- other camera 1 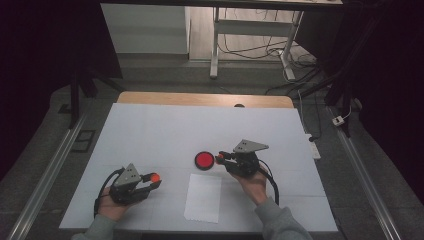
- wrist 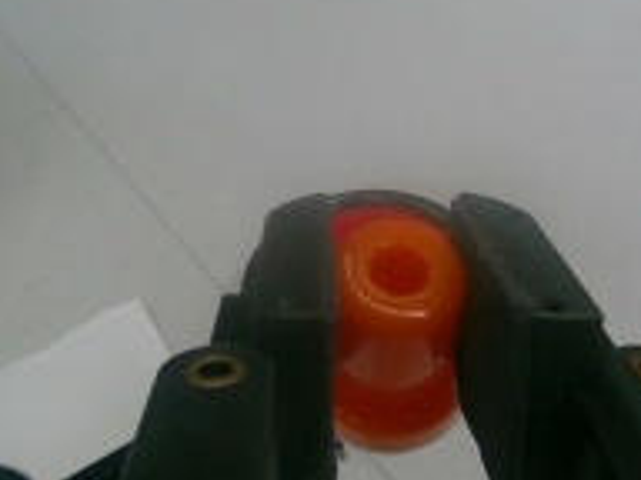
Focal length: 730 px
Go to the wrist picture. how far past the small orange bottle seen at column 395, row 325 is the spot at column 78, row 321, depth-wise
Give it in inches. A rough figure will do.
5 in
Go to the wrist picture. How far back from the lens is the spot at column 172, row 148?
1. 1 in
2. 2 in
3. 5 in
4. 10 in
4
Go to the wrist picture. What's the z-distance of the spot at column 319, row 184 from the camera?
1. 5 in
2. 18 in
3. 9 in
3
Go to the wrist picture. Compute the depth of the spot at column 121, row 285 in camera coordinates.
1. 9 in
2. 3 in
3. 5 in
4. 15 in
1
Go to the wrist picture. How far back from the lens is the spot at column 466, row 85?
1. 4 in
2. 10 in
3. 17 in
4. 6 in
2
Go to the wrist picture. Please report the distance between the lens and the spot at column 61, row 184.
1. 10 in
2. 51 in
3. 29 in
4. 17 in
1
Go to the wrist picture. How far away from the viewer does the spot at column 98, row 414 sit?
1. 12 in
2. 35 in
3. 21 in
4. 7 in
4
